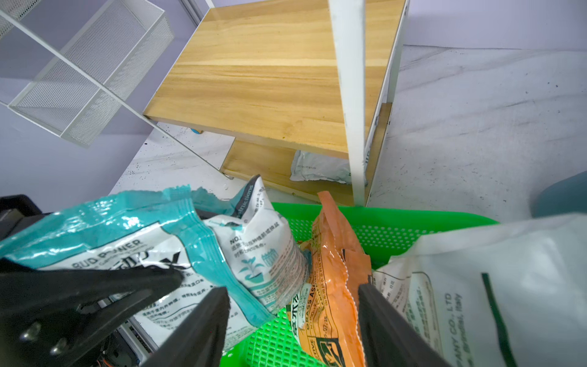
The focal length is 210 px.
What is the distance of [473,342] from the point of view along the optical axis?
87mm

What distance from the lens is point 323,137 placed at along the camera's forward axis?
17.3cm

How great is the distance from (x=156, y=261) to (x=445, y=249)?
0.504 ft

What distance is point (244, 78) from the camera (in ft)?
0.768

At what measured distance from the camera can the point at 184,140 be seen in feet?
1.827

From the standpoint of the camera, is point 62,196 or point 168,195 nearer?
point 168,195

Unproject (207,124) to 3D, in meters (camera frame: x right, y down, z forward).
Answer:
(-0.090, -0.056, 0.225)

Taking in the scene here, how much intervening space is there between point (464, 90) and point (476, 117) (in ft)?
0.183

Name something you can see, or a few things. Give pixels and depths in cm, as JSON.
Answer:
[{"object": "orange bag", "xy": [333, 285], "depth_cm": 17.8}]

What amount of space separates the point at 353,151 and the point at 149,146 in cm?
62.9

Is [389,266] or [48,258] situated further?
[389,266]

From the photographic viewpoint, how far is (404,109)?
0.391 metres

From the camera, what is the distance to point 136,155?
0.599 metres

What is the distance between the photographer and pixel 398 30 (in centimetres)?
19.4

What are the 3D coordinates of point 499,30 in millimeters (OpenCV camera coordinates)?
(363, -240, 354)

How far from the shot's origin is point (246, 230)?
0.108 m
